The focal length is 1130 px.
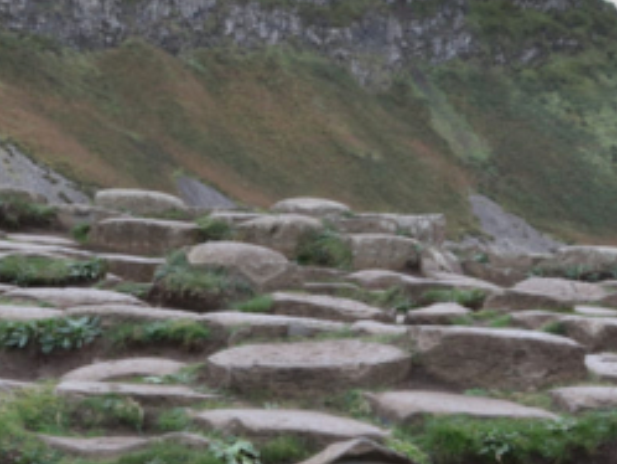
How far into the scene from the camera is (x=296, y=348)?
742cm

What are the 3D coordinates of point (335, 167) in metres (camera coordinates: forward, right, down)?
(77.67, 1.87, -4.42)

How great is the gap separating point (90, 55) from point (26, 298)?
223 feet

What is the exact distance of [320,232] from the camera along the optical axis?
1327 cm

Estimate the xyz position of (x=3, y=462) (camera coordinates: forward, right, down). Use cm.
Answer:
(571, -152, 115)

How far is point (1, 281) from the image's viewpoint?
10055 millimetres

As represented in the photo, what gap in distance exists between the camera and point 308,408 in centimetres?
674

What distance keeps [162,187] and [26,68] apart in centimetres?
1196

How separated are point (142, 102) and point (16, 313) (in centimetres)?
6645

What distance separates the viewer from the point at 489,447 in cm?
620

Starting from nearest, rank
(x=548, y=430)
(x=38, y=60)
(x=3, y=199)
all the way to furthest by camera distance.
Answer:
(x=548, y=430) < (x=3, y=199) < (x=38, y=60)

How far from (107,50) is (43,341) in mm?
70672

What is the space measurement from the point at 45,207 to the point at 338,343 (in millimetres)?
8407

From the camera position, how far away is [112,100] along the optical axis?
71.8 metres

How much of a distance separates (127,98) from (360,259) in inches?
2449

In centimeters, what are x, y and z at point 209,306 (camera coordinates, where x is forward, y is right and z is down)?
(930, -81, 61)

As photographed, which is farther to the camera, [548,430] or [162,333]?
[162,333]

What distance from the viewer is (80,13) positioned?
76008 mm

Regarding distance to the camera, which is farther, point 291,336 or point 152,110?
point 152,110

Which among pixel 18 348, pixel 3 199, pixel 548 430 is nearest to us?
pixel 548 430

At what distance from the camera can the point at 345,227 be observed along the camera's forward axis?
1659 cm

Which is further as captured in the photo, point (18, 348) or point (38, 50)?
point (38, 50)

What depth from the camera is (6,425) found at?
5882 mm
